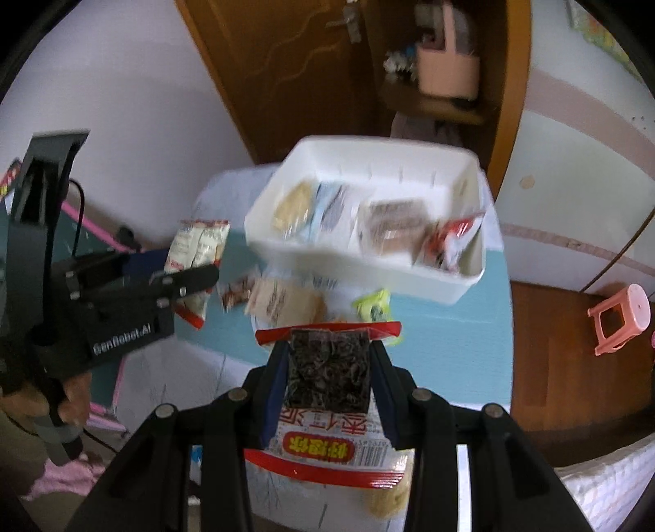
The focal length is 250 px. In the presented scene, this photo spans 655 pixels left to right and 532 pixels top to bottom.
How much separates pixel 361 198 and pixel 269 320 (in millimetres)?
228

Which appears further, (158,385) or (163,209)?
(163,209)

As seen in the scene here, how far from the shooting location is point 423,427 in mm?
62

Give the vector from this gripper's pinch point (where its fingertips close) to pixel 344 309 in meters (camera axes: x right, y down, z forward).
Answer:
(0.021, 0.000, 0.206)

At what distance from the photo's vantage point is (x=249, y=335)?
347 mm

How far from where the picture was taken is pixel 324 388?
0.106m

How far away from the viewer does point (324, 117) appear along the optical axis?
3.673 feet

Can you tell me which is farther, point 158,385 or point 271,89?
point 271,89

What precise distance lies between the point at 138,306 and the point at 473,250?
32.9cm

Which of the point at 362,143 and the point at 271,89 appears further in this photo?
the point at 271,89

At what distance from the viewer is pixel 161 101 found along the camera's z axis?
0.716 metres

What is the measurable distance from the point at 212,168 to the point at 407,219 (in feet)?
4.097

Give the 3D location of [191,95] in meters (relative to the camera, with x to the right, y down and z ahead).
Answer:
(-0.686, -0.938, 0.855)

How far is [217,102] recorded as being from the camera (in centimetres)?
103.5

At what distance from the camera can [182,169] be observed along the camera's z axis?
0.982m

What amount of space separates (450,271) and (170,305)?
0.872 feet

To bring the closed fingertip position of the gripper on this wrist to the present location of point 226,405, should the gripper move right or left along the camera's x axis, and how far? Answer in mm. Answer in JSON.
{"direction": "left", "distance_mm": 34}

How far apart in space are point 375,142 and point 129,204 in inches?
38.29

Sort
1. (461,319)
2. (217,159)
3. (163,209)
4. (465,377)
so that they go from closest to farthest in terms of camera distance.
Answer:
(465,377) < (461,319) < (163,209) < (217,159)

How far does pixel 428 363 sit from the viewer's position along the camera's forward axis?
0.914 ft

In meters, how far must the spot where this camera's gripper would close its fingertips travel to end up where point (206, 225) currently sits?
0.126

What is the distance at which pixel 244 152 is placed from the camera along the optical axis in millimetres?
1381

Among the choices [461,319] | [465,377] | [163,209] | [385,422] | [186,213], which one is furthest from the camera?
[186,213]

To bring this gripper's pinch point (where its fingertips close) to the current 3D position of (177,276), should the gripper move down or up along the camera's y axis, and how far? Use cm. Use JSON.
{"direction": "up", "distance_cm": 4.0}

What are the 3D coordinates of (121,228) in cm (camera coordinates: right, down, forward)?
(-60.4, -15.6, 53.6)

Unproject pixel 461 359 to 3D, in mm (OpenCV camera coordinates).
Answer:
(166, 96, 269)

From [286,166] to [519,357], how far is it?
3.553 ft
